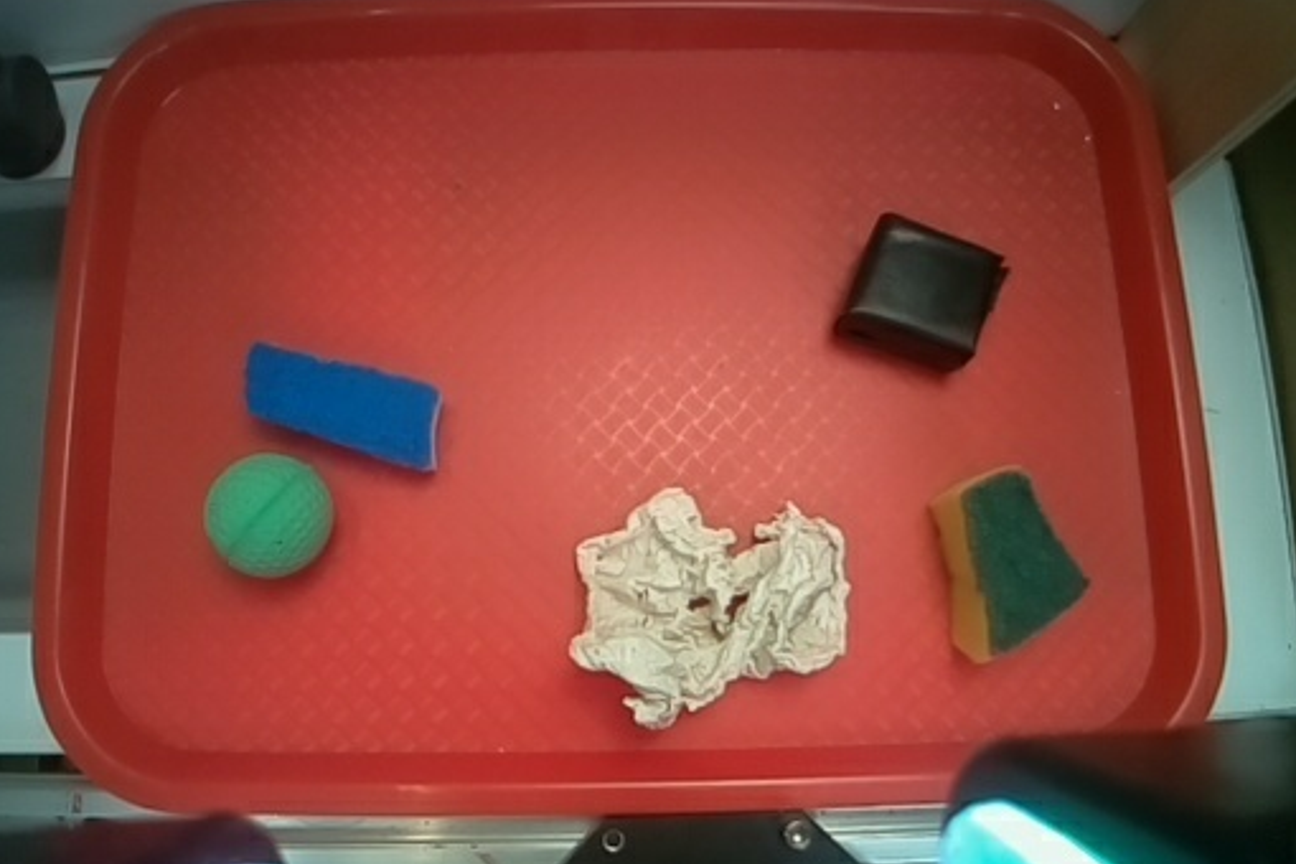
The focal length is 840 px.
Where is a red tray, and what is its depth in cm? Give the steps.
Pixel: (626, 21)
Opposite edges: (49, 401), (1195, 401)
Apparent size = 1195 - 49 = 1146 px
Real size ≈ 41.5 cm
Distance = focal length · real size / apparent size = 840 · 41.5 / 1146 = 30.4 cm
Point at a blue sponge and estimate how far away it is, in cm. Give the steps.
Pixel: (341, 407)
Opposite edges: (333, 443), (355, 365)
Apparent size = √((355 - 333)² + (443 - 365)²) = 81 px
Real size ≈ 2.8 cm
Distance = focal length · real size / apparent size = 840 · 2.8 / 81 = 29.0 cm
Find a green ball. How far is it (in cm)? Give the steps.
Pixel: (270, 517)
Opposite edges: (204, 515), (334, 515)
Apparent size = 334 - 204 = 130 px
Real size ≈ 3.9 cm
Distance = focal length · real size / apparent size = 840 · 3.9 / 130 = 25.2 cm
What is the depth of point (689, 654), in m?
0.28
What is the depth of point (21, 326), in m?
0.30
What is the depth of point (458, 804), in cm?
27.3
